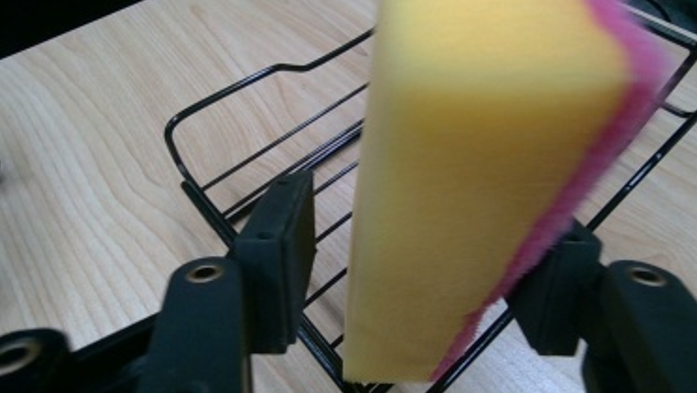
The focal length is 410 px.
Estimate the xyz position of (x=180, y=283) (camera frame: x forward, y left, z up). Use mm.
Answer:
(69, 28, -14)

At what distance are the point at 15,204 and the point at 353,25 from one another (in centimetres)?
23.3

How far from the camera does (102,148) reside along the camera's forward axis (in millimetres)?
244

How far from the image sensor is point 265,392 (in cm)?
16.2

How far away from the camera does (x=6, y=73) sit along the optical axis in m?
0.290

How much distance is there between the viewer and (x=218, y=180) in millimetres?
222

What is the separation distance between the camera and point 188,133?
0.245 m

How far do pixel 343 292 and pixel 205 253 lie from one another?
2.77 inches

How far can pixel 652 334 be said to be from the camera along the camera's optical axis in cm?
5.5

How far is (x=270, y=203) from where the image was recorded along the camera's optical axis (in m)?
0.089

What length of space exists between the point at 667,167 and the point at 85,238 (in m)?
0.303

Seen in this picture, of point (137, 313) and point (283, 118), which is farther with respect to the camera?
point (283, 118)

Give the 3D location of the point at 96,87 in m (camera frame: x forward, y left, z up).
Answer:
(0.276, 0.167, 0.073)

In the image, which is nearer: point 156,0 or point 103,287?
point 103,287

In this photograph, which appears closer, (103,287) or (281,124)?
(103,287)

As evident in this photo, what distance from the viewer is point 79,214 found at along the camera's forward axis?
0.720 feet

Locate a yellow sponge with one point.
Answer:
(480, 167)

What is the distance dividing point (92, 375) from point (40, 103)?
10.83 inches
